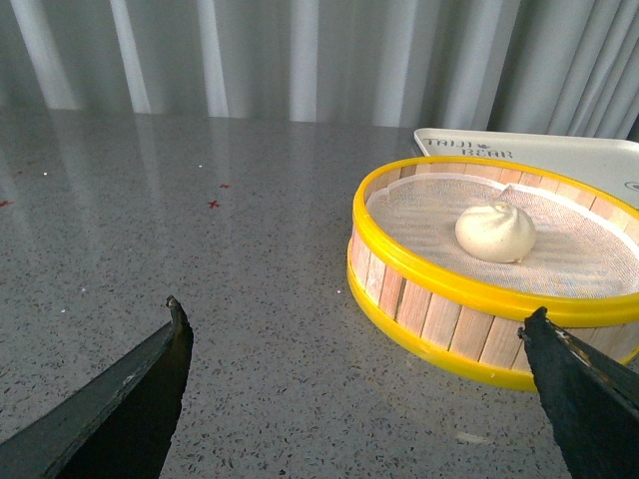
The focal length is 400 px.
> Measuring the gap starting at the gripper and ending at the cream-white pleated bun, which direction would the ruler point, from the camera's view, left or right?
a. right
b. left
a
> If this photo were cropped to just its right half, would most of the cream-white pleated bun survive the crop?
a. no
b. yes
b
